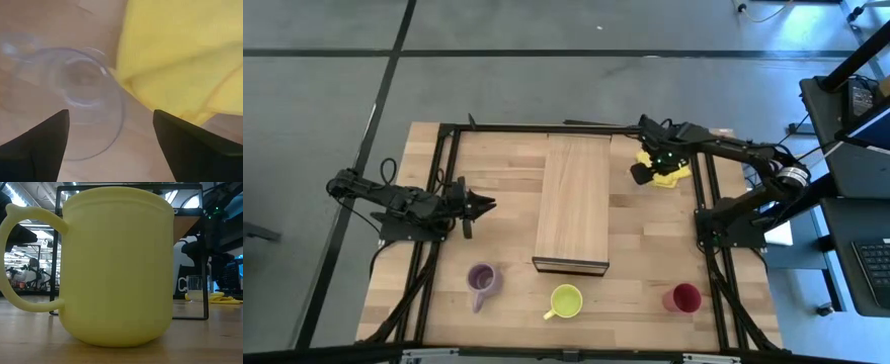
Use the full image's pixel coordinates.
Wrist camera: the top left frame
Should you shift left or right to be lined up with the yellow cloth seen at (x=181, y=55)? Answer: Relative to the gripper, the yellow cloth seen at (x=181, y=55) is on the right.
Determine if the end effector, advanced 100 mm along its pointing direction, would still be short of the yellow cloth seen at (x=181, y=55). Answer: no
